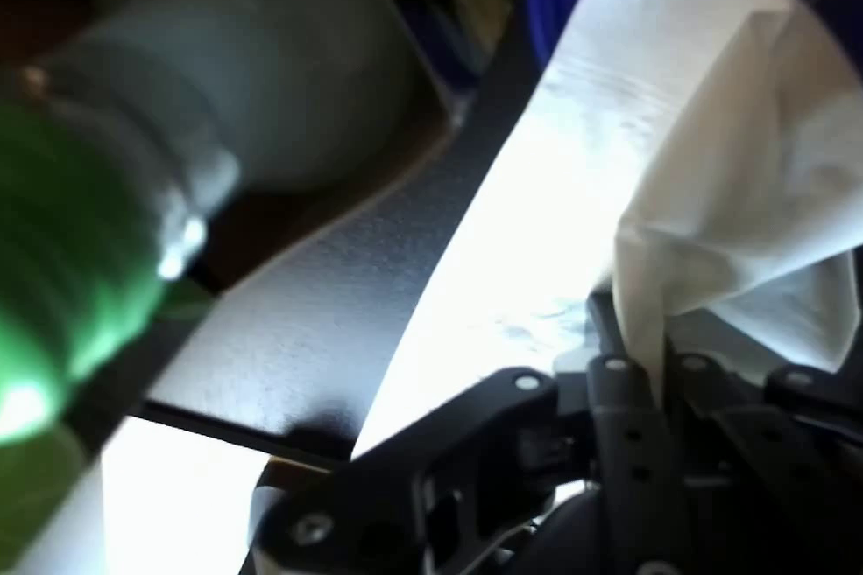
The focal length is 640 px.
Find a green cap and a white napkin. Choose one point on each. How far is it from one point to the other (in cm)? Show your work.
Green cap: at (52, 284), depth ~ 4.9 cm
White napkin: at (690, 186), depth ~ 14.6 cm
Offset across the image ~ 7.9 cm
Depth offset = 14.6 - 4.9 = 9.7 cm
Straight-line distance = sqrt(offset across the image**2 + depth offset**2) = sqrt(7.9**2 + 9.7**2) = 12.5 cm
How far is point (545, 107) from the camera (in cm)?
15.9
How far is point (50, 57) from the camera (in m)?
0.07
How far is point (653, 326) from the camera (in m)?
0.14
